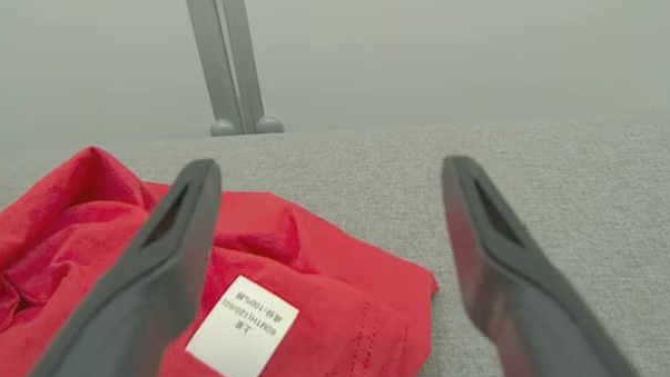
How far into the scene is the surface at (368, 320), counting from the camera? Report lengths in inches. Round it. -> 9 inches
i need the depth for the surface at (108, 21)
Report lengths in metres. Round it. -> 0.74 metres
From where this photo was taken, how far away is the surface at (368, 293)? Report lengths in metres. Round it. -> 0.25 metres
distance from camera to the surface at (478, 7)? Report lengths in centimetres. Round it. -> 70 centimetres
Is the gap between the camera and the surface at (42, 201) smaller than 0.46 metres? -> yep
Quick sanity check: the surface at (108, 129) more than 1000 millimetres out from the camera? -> nope
